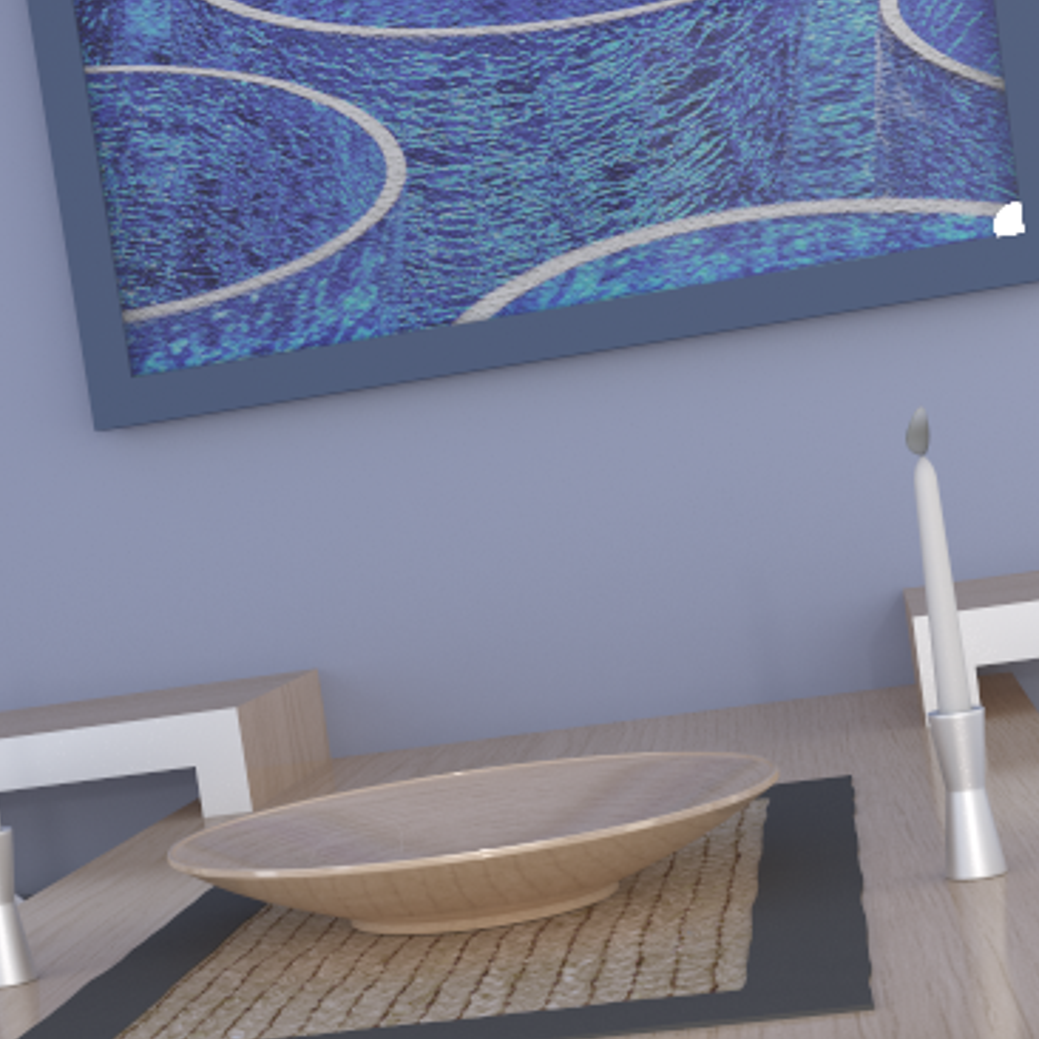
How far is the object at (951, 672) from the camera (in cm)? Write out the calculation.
Edges: (915, 411), (981, 879)
Actual size ≈ 34.7 cm
Apparent size = √((981 - 915)² + (879 - 411)²) = 473 px
Focal length ≈ 2520 px
Depth = focal length × actual size / apparent size = 2520 × 34.7 / 473 = 184.9 cm
